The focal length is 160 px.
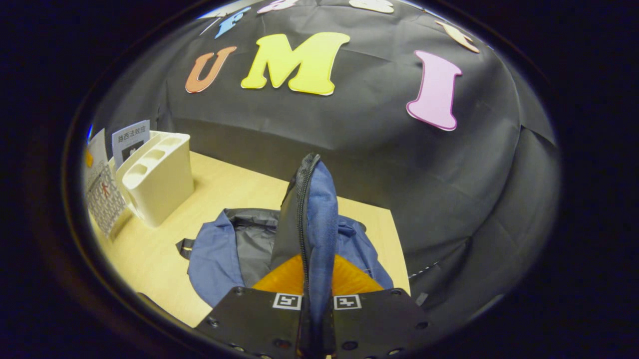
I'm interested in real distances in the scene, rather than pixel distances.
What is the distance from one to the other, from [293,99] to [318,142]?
178 millimetres

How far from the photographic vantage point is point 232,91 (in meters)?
0.45

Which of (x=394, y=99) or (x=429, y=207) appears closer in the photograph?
(x=394, y=99)

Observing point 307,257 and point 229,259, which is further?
point 229,259

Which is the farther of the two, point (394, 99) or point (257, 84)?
point (257, 84)

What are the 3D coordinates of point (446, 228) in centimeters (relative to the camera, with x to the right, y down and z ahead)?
(48.6, 14.3, 46.0)

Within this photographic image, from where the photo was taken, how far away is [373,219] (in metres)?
0.49

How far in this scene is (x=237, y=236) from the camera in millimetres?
311

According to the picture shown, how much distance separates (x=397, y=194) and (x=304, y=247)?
465mm

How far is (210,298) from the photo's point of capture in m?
0.17

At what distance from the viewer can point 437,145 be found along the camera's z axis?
35.7 cm

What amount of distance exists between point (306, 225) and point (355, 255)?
0.692 feet

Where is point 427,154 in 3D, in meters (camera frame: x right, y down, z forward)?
(0.320, -0.131, 0.383)

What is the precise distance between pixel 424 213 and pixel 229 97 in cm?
86.8

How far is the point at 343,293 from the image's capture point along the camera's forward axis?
0.08 m

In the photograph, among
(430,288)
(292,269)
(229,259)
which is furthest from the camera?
(430,288)

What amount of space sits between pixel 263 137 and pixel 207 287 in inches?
20.09

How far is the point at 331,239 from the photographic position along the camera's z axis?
0.405ft

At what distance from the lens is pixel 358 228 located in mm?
347

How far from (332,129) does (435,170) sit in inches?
13.45

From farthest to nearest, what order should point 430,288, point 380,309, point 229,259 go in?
point 430,288, point 229,259, point 380,309

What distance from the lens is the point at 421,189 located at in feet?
1.47

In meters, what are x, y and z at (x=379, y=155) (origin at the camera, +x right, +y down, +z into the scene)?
(0.183, -0.128, 0.436)
